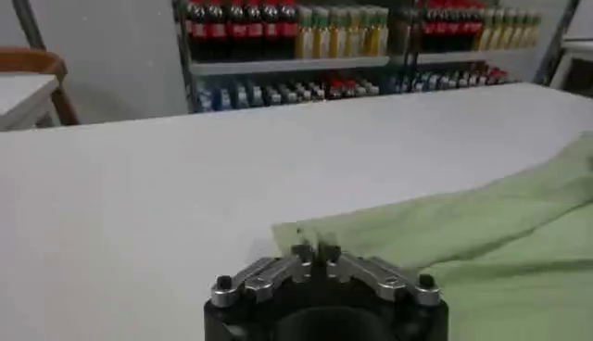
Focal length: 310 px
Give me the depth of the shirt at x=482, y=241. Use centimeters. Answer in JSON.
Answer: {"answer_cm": 28.5}
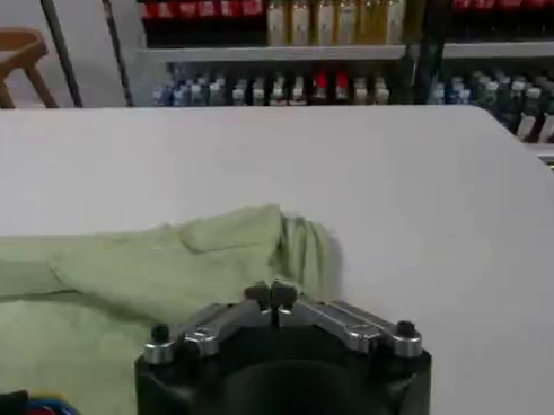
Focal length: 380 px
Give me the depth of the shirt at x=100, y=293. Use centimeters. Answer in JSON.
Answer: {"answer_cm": 27.3}
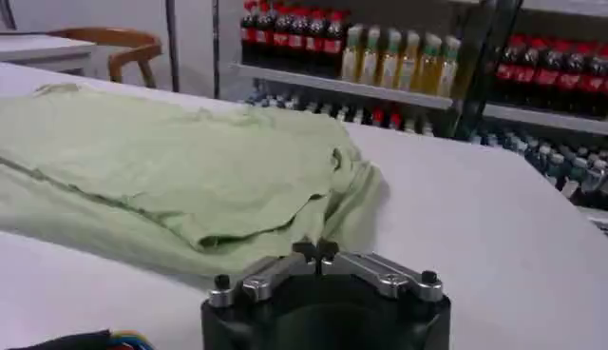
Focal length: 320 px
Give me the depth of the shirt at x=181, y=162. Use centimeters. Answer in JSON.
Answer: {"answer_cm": 36.5}
